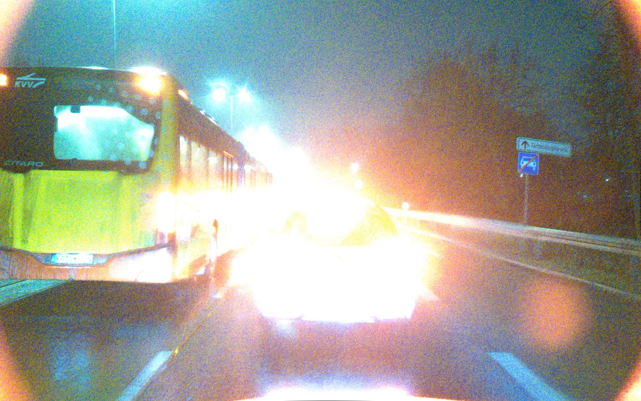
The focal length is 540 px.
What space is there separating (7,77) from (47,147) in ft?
3.39

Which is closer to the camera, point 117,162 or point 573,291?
point 117,162

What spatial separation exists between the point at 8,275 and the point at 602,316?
7755mm

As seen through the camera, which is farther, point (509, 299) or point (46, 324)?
point (509, 299)

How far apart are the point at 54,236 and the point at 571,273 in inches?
371

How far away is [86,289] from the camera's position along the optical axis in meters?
6.80

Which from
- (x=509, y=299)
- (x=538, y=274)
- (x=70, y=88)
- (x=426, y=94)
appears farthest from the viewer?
(x=426, y=94)

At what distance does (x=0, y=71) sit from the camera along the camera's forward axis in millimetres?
6721

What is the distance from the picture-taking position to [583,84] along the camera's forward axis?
25.3m

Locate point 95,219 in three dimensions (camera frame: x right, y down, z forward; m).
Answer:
(-2.92, 0.27, 6.84)

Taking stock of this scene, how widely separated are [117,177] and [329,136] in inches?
118

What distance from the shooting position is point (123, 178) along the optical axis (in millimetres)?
6856

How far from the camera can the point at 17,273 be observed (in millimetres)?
6799

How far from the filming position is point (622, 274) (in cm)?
1093

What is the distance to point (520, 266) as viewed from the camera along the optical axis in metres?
12.5

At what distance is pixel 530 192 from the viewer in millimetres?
42590

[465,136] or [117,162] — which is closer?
[117,162]

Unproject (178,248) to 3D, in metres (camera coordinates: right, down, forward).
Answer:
(-1.93, 0.64, 7.07)

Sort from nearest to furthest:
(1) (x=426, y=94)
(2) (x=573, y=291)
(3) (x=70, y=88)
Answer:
(3) (x=70, y=88)
(2) (x=573, y=291)
(1) (x=426, y=94)

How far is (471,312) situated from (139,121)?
504 centimetres

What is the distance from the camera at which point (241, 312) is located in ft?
23.3

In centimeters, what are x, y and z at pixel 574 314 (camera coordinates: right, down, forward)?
(344, 154, 744)

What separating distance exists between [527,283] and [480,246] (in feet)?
23.5
